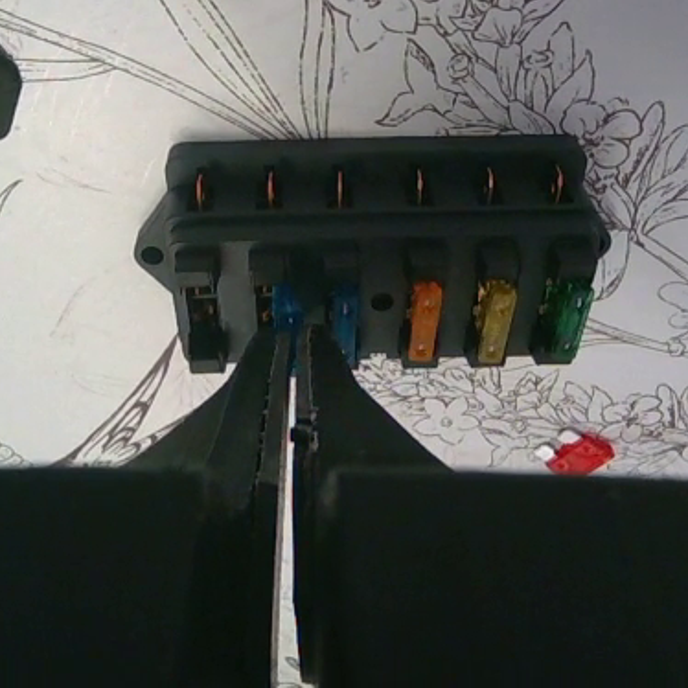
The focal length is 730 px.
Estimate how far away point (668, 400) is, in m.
0.218
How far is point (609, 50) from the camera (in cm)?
15.4
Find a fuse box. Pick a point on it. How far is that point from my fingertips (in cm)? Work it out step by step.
Where the fingertips would meet: pixel (272, 338), depth ≈ 14.9 cm
Fuse box: pixel (431, 247), depth ≈ 14.9 cm
Forward = object depth - fingertip depth = 14.9 - 14.9 = 0.0 cm
Right of the fingertips ≈ 3.3 cm
Down from the fingertips ≈ -1.9 cm
Straight-line distance = sqrt(forward^2 + right^2 + down^2) = sqrt(0.0^2 + 3.3^2 + (-1.9)^2) = 3.8 cm
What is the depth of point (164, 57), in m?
0.154
